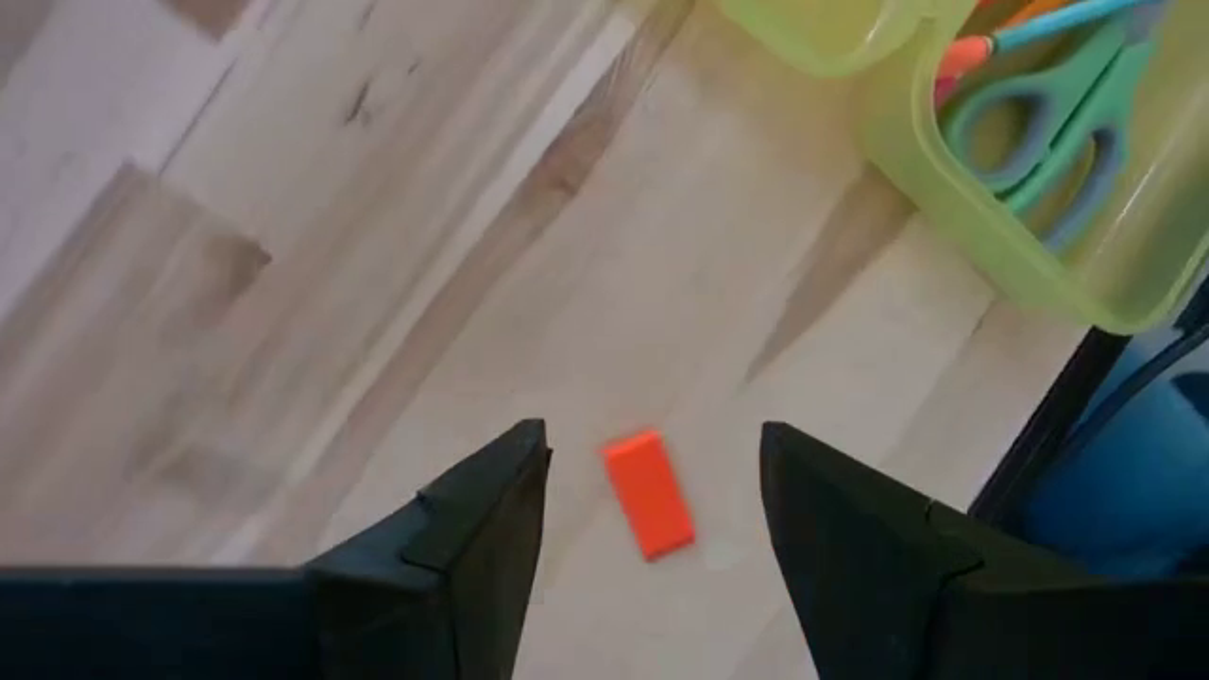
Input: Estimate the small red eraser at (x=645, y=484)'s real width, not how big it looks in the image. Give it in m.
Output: 0.021
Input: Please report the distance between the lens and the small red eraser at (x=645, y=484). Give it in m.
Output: 0.212
